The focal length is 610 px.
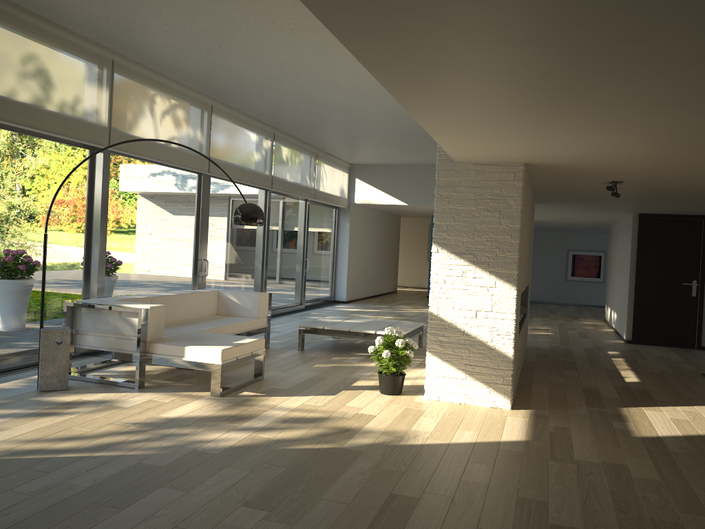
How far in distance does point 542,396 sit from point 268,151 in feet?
19.2

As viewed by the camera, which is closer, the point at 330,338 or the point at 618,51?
the point at 618,51

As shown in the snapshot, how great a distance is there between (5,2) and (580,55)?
464 cm

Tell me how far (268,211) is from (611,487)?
7220 mm

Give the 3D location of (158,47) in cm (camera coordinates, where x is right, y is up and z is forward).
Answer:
(-187, 202, 588)

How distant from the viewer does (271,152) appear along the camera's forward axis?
9.62 meters

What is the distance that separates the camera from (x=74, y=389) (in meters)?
4.77

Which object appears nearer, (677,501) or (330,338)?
(677,501)

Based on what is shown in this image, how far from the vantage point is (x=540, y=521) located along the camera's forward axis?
111 inches

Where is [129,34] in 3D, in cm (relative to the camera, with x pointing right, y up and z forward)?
(-203, 202, 556)

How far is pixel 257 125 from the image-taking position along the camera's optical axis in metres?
9.13

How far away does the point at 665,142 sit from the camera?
3.72 meters

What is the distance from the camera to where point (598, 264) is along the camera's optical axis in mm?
15998

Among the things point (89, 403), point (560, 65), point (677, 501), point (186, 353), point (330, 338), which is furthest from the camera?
point (330, 338)

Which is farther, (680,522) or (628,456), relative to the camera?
(628,456)

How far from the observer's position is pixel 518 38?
2.09 metres

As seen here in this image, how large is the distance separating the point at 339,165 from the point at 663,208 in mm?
6468

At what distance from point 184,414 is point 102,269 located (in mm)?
2528

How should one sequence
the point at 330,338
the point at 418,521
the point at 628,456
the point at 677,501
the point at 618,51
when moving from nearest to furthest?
the point at 618,51, the point at 418,521, the point at 677,501, the point at 628,456, the point at 330,338

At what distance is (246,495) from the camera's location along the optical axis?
2.93 metres

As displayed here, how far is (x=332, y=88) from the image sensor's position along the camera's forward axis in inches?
278

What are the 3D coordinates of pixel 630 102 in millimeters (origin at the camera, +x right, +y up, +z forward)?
(1294, 717, 2836)

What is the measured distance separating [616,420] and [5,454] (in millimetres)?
4133
